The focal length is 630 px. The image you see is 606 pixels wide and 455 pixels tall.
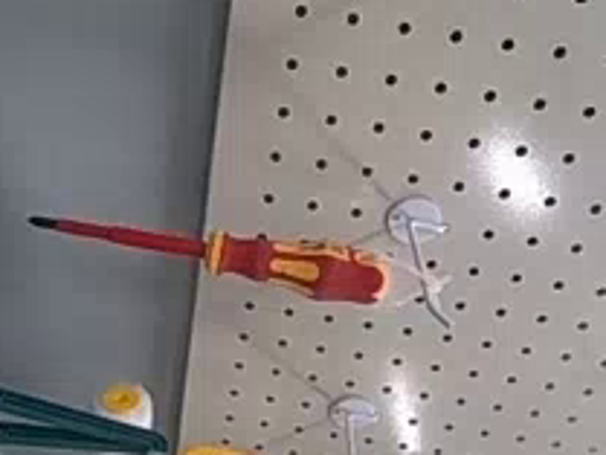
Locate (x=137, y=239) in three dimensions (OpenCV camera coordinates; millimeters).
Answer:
(-93, 7, 343)

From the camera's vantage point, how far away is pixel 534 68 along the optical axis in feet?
1.233

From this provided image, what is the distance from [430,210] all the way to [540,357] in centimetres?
15.3

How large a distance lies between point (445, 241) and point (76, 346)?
0.311 m

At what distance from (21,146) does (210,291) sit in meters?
0.169

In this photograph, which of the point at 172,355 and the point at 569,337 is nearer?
the point at 569,337

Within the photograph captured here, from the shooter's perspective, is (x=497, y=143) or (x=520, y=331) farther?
(x=520, y=331)

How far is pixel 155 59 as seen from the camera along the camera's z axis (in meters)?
0.399

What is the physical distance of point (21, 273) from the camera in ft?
1.573

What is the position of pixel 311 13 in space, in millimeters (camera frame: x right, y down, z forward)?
(3, -119, 360)

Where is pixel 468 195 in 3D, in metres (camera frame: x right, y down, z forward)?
(0.102, -0.019, 0.413)

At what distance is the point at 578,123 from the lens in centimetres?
39.1

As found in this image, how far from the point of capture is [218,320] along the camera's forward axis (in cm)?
46.1

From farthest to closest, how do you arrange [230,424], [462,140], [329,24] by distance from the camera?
[230,424], [462,140], [329,24]

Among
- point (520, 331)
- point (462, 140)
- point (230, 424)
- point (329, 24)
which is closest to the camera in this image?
point (329, 24)

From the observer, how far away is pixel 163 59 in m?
0.399

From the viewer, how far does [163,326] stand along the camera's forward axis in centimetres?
49.9

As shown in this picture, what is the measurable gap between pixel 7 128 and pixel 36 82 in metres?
0.043

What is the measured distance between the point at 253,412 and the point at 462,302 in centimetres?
18.8

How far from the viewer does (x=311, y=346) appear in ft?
1.546

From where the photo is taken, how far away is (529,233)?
426 millimetres

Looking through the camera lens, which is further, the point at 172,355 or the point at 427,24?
the point at 172,355

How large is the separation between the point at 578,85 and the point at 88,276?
359mm
